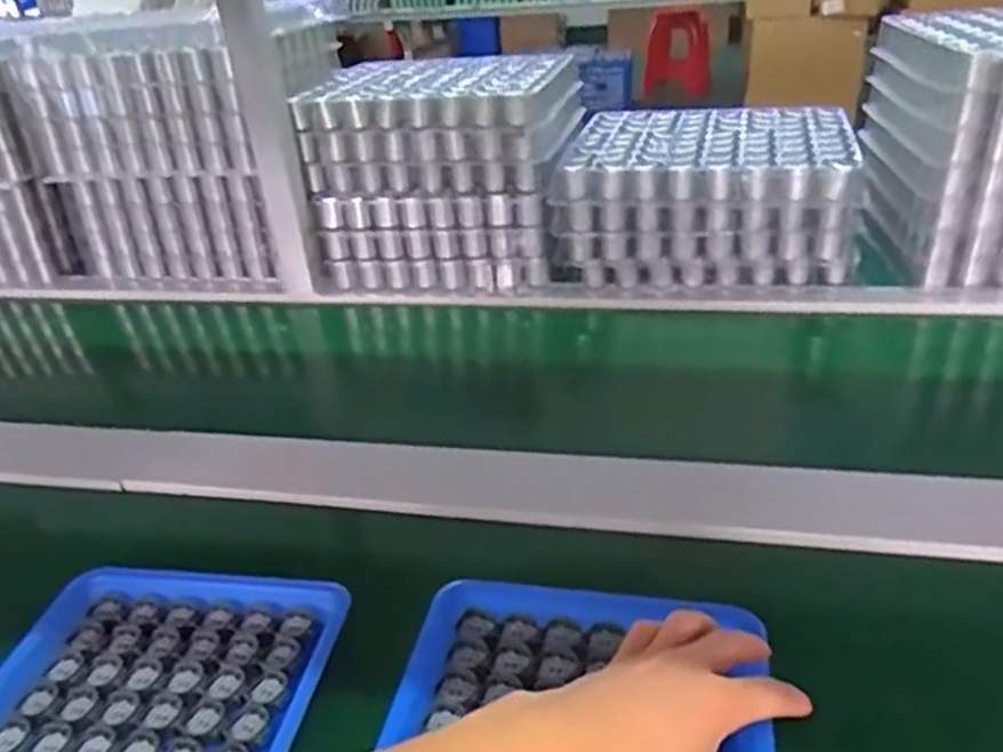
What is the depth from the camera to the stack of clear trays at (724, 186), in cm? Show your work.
Edge pixels: (546, 198), (863, 190)
Real size parallel to the image plane ≈ 38.6 cm
Apparent size = √((863 − 546)² + (198 − 190)²) = 317 px
Focal length ≈ 810 px
Distance from the camera = focal length × real size / apparent size = 810 × 38.6 / 317 = 98.6 cm
